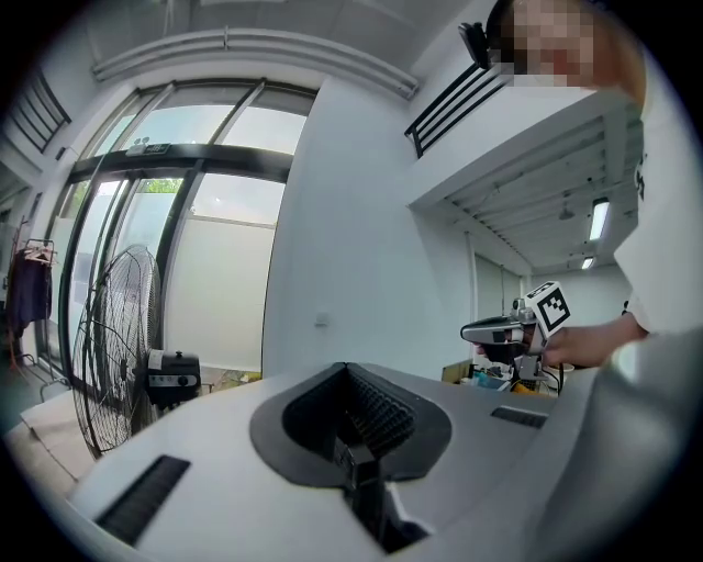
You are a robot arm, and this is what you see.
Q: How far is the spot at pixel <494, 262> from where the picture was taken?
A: 2.52m
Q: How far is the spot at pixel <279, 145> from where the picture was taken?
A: 1.32m
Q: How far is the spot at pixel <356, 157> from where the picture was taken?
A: 1.34m
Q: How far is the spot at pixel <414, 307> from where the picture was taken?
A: 1.40m
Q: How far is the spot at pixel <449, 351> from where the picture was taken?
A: 1.57m
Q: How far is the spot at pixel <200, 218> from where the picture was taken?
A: 1.06m
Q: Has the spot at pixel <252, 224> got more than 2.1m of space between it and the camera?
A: no
